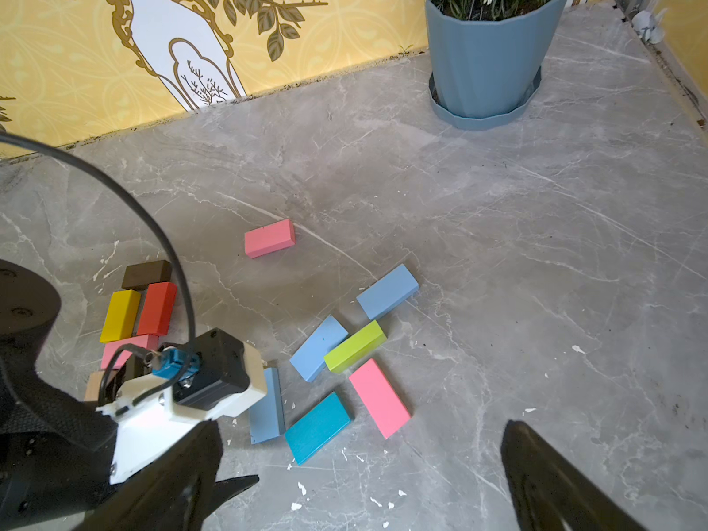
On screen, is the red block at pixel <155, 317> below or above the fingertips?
above
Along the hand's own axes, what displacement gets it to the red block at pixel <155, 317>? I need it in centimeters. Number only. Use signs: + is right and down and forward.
-23.3, 11.6, 22.1
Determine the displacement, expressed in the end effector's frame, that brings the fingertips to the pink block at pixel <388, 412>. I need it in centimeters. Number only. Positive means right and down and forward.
2.9, 14.1, 12.4
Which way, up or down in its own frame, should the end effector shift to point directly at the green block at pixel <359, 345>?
down
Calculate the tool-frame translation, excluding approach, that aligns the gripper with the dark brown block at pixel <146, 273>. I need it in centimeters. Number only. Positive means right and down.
-26.8, 8.9
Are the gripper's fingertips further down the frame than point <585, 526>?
no
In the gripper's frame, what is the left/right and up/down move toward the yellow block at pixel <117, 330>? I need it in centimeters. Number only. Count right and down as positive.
-28.6, 13.4
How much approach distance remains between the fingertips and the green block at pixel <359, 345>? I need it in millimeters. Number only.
158
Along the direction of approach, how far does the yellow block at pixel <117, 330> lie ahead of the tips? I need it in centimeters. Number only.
22.2
